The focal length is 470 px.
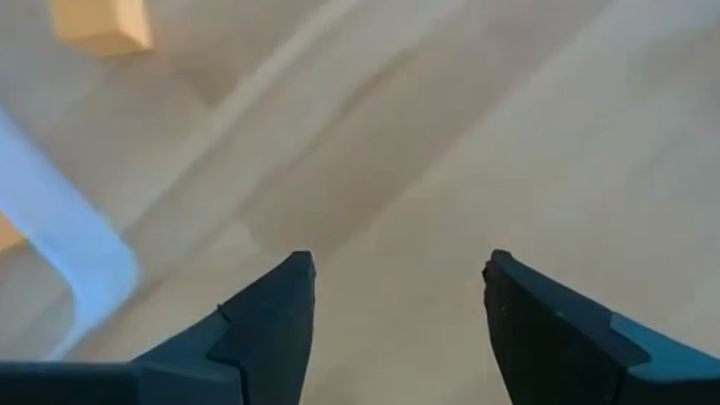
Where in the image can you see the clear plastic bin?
(19, 194)

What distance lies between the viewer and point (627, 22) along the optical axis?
0.233 metres

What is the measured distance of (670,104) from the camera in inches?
9.26

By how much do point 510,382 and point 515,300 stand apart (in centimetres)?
1.7

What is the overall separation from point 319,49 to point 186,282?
0.439 feet

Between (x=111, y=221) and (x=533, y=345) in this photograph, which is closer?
(x=533, y=345)

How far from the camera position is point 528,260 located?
23.6 cm

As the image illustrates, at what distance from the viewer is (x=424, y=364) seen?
236mm

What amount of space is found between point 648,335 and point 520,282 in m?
0.023

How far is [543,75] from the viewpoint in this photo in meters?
0.233

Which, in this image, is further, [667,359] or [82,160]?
[82,160]

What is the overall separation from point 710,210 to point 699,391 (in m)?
0.241

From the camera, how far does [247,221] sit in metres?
0.231

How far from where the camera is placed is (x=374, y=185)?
9.16 inches

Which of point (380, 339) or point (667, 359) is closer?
point (667, 359)

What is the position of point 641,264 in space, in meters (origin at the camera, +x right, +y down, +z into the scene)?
(0.143, 0.032, 0.237)

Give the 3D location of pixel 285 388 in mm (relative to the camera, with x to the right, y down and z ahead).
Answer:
(-13, 32, 81)

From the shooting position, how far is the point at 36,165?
21.6 centimetres
